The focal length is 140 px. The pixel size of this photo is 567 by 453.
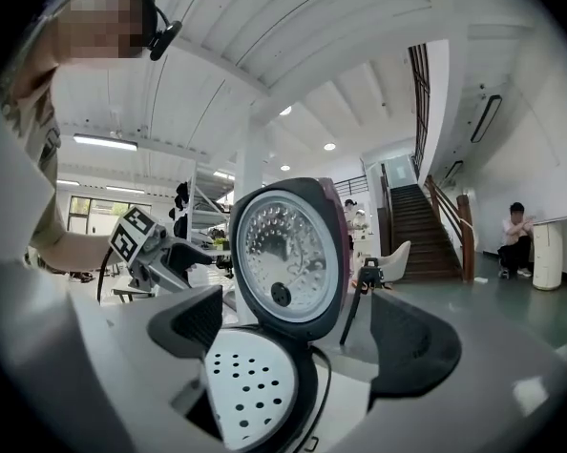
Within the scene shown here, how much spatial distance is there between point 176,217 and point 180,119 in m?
1.779

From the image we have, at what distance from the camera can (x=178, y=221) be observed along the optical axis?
1.222m

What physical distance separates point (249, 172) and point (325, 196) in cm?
146.7

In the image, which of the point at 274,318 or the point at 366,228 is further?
the point at 366,228

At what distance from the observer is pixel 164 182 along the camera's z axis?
135.51 inches

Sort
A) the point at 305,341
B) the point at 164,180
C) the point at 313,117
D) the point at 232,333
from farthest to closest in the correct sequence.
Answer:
the point at 313,117 > the point at 164,180 > the point at 232,333 > the point at 305,341

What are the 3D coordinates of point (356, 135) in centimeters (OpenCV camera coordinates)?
(333.4, -419.9, 541.4)

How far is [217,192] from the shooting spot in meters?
1.952

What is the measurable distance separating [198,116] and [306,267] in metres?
2.488

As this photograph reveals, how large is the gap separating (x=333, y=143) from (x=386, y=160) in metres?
2.519

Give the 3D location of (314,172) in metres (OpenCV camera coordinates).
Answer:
(1.619, -2.876, 7.121)

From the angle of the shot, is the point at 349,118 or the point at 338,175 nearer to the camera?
the point at 349,118

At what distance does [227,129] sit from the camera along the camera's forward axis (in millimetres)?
1941

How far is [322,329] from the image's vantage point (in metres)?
0.181

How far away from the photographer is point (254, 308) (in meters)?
0.285

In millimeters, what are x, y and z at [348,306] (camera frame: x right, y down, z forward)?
(805, 1021, 1573)

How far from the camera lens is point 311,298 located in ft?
0.672

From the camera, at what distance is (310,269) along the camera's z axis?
0.675 ft

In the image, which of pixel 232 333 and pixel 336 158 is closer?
pixel 232 333

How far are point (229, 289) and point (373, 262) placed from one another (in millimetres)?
1503

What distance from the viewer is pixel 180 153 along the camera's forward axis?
2225 millimetres

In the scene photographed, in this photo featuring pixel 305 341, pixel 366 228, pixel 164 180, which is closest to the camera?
pixel 305 341

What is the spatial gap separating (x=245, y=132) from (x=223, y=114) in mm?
639
